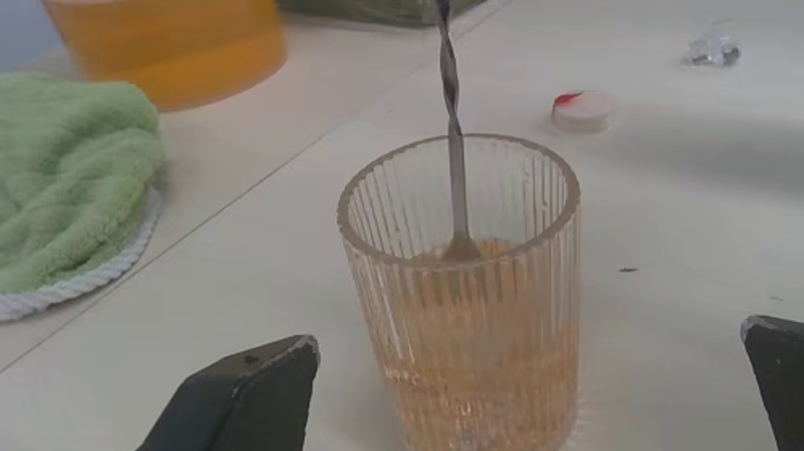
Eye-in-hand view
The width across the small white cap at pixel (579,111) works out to 3.8 cm.
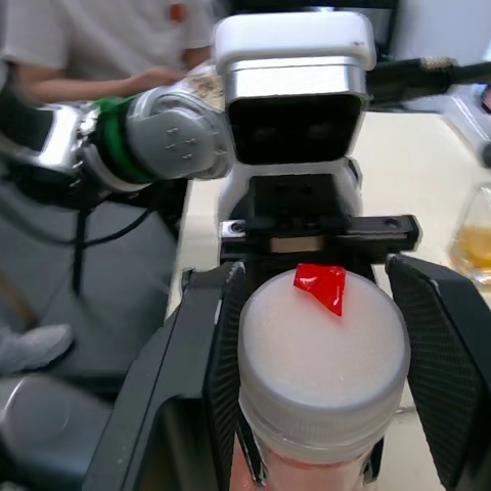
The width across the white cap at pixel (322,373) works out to 3.4 cm.
